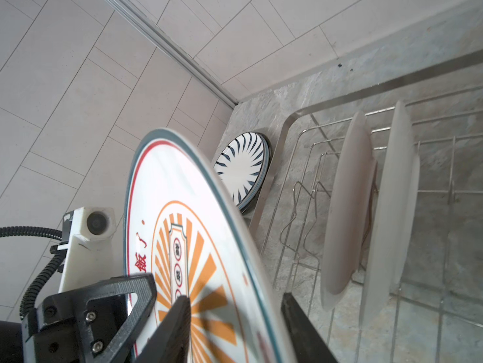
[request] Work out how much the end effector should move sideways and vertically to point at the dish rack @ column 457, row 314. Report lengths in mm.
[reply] 209 millimetres right; 110 millimetres down
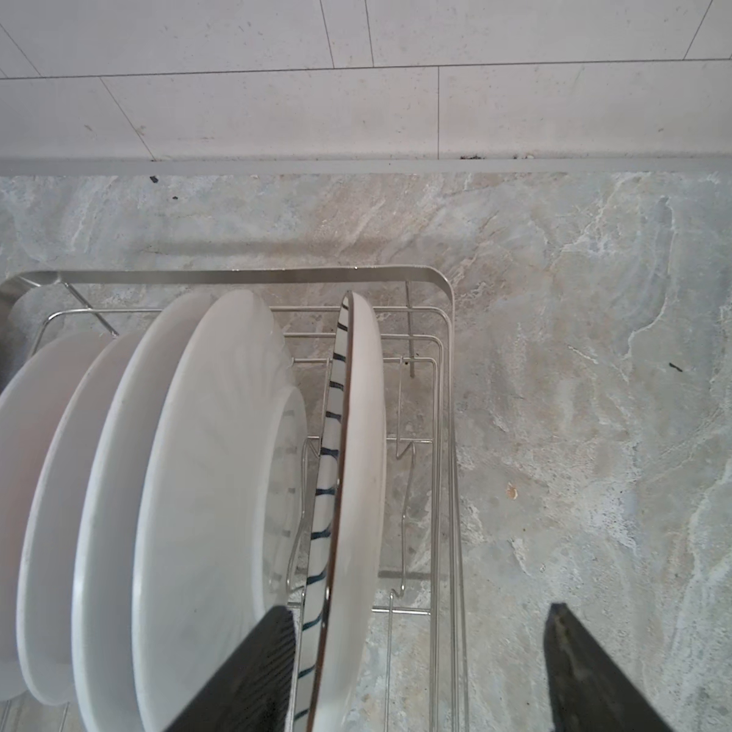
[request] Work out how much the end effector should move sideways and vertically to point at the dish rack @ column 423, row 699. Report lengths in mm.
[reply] 7 millimetres right; 211 millimetres down
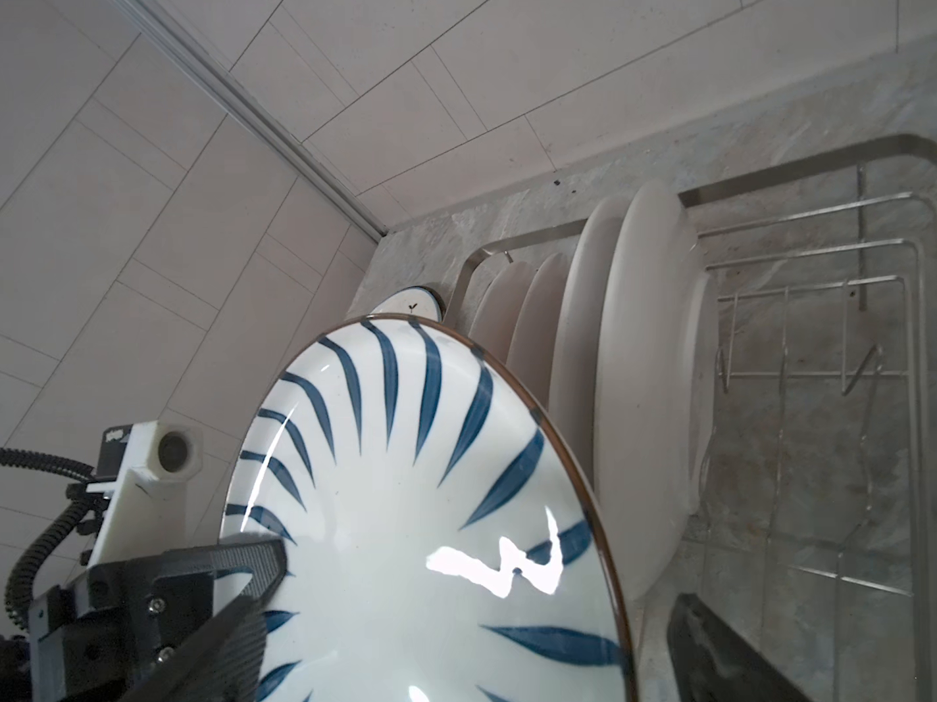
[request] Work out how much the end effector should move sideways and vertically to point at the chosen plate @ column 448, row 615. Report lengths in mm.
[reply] 4 millimetres left; 48 millimetres down
